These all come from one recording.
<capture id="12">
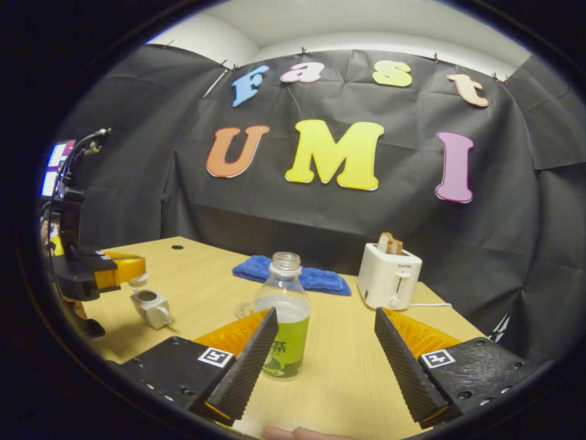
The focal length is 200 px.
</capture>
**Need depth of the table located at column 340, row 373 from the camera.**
Approx. 20.1 cm

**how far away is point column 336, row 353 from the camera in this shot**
Approx. 25.7 cm

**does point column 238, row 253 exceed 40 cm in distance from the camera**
Yes

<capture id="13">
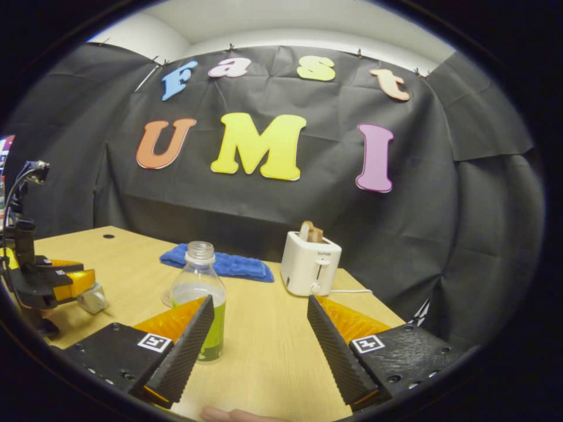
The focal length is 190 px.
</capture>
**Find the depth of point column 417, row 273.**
Approx. 63.3 cm

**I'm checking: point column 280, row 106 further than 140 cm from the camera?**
No

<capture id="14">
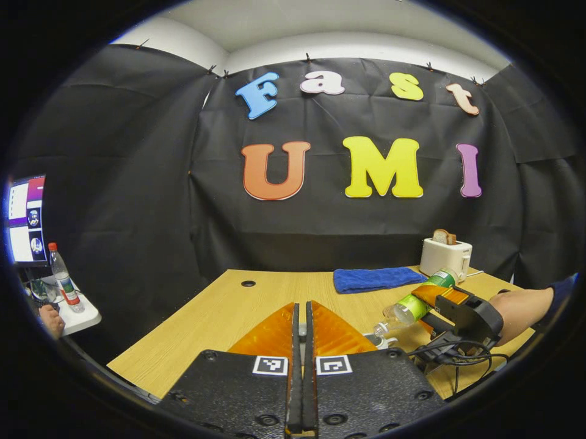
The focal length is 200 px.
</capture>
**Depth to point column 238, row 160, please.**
Approx. 82.8 cm

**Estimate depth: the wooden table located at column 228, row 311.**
Approx. 44.2 cm

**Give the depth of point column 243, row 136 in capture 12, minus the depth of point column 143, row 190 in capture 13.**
14.7 cm

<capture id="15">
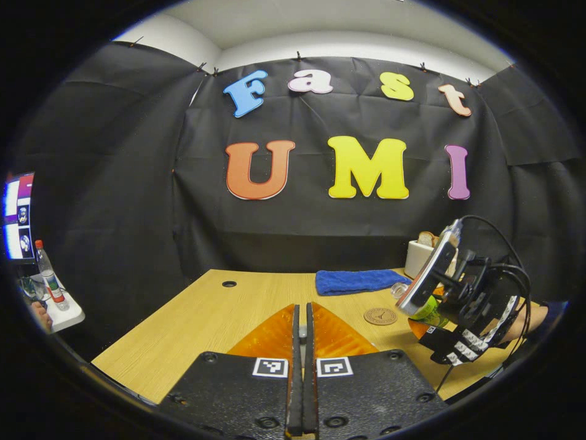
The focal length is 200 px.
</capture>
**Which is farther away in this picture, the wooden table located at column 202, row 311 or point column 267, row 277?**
Point column 267, row 277

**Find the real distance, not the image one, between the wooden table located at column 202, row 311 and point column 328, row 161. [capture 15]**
Approx. 73.2 cm

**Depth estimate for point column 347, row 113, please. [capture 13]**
Approx. 67.8 cm

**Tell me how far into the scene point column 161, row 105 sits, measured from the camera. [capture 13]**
Approx. 76.9 cm

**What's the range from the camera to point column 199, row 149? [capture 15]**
Approx. 79.6 cm

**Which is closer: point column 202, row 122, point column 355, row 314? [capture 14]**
Point column 355, row 314

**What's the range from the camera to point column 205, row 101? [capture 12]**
Approx. 106.4 cm

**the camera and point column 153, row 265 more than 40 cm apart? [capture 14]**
Yes

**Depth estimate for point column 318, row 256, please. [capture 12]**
Approx. 72.9 cm

